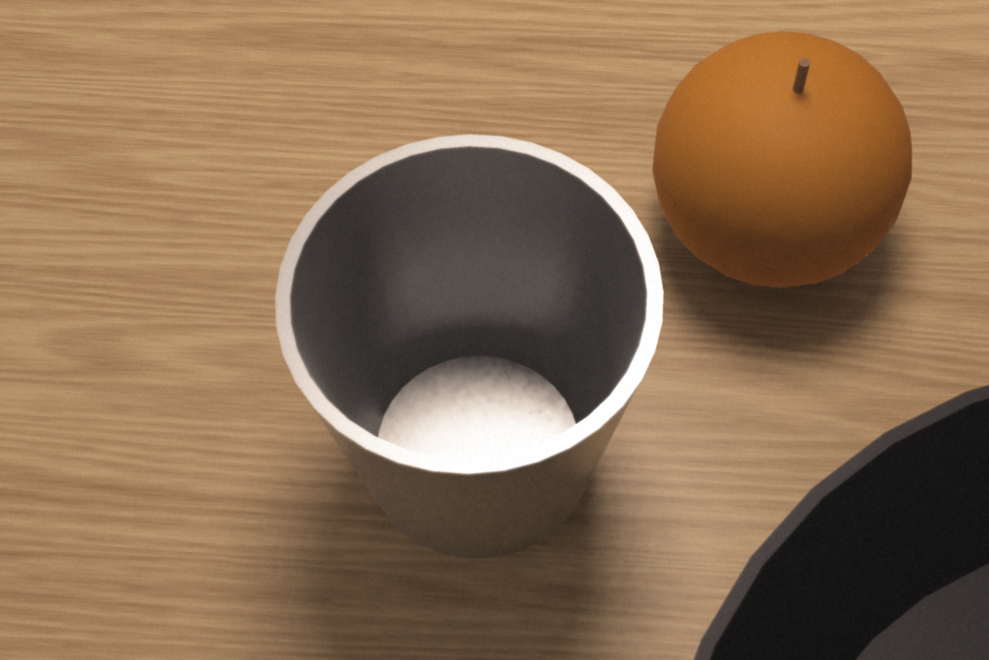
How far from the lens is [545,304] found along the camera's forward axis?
15.16 inches

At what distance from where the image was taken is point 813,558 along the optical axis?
0.350 metres

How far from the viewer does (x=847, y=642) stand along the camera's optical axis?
367 mm

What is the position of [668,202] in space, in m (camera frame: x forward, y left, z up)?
(0.399, -0.042, 0.031)

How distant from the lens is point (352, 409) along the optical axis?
1.237 feet

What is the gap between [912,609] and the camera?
37.7cm

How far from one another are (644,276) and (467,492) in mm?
57

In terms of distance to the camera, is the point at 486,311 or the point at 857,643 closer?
the point at 857,643

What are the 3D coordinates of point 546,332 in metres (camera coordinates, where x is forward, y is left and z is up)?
(0.393, -0.012, -0.001)

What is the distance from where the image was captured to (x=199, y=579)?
38.8 centimetres

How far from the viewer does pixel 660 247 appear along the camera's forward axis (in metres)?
0.429

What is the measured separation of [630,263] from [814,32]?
0.150 m

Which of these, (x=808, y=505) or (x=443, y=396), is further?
(x=443, y=396)

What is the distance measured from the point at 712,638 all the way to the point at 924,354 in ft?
0.384

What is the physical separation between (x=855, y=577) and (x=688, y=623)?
0.136 feet

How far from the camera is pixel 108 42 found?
18.25 inches

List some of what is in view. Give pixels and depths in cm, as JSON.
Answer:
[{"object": "cup", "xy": [470, 333], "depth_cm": 40.2}]
